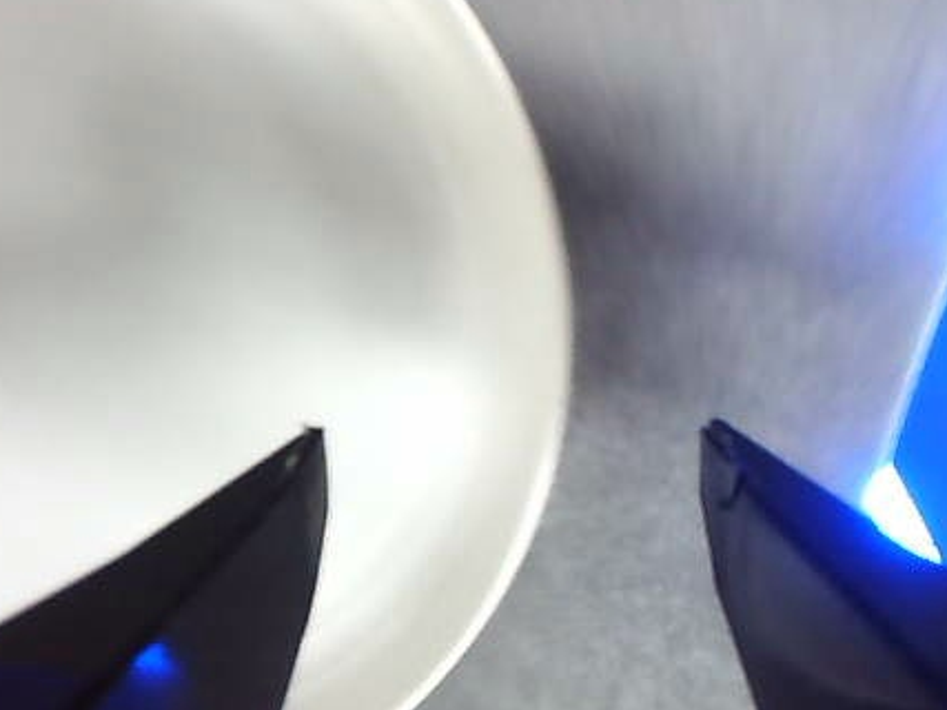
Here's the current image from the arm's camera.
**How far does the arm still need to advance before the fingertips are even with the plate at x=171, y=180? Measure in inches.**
Looking down the gripper's axis, the fingertips are behind the plate at x=171, y=180 by 3.8 in.

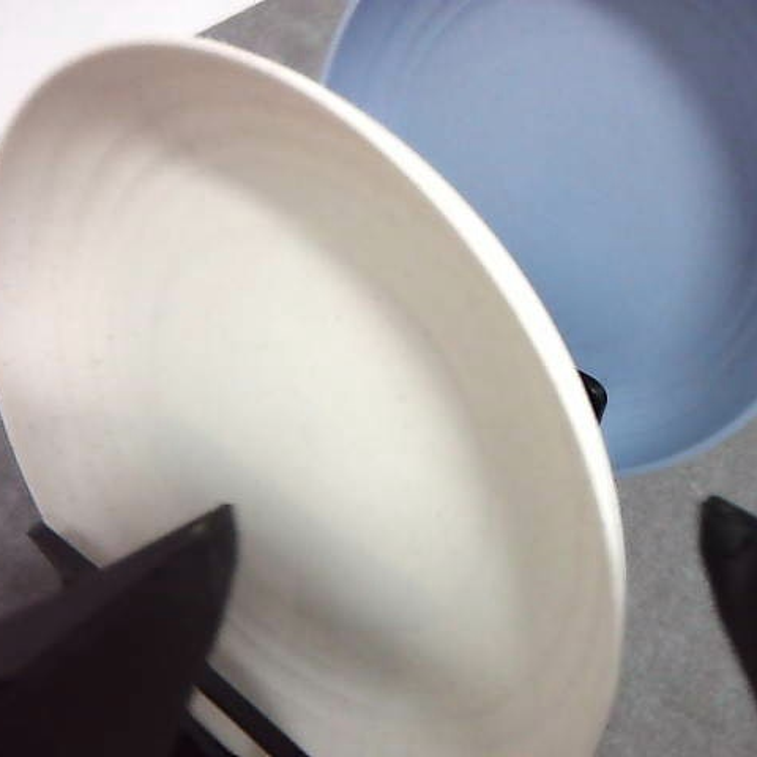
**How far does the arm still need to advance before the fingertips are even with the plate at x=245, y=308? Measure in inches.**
Looking down the gripper's axis, the fingertips are behind the plate at x=245, y=308 by 2.3 in.

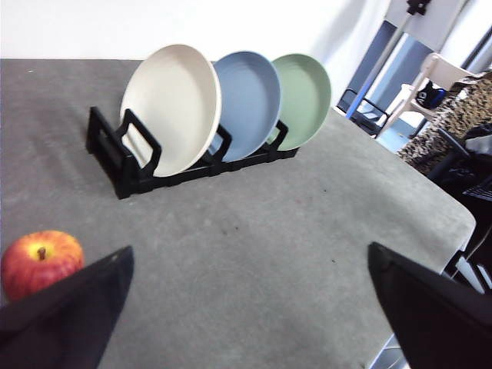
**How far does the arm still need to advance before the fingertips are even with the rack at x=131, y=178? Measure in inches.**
Looking down the gripper's axis, the fingertips are behind the rack at x=131, y=178 by 14.2 in.

